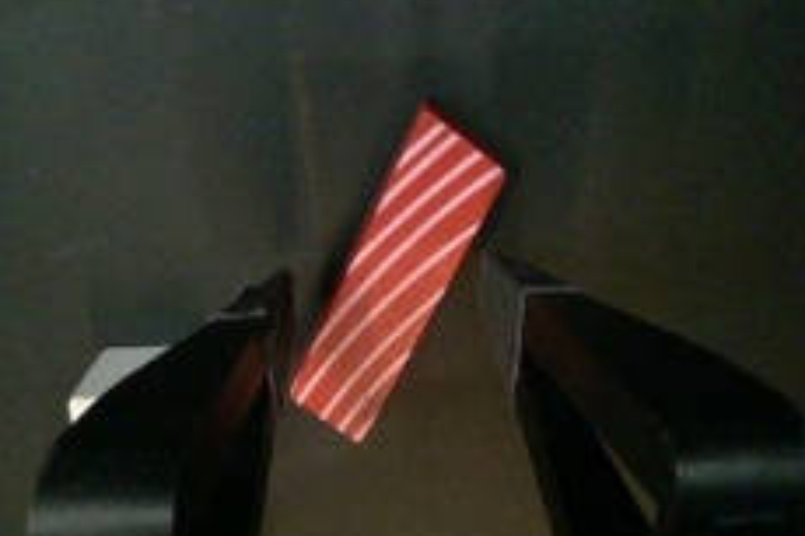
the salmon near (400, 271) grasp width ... 24 mm
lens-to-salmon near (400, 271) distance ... 138 mm
